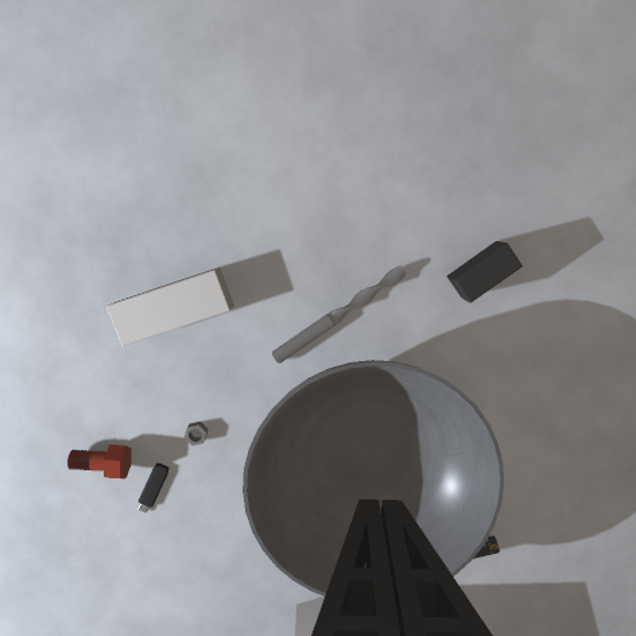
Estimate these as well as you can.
- How far back from the lens is the bolt at 103,461?
[A] 442 millimeters
[B] 260 millimeters
- A
- depth of the bowl at 371,458
[A] 904 millimeters
[B] 458 millimeters
[C] 232 millimeters
- B
- Tell me how far into the scene the block at 484,271 sits, measured from the camera.
[A] 204 millimeters
[B] 566 millimeters
[C] 403 millimeters
[D] 287 millimeters
- C
- Measure the bowl at 371,458 to the nut at 194,439, straight line.
[A] 145 millimeters
[B] 67 millimeters
[C] 314 millimeters
- A
- What's the spatial distance between the block at 484,271 and the bolt at 103,461?
[A] 328 millimeters
[B] 215 millimeters
- A
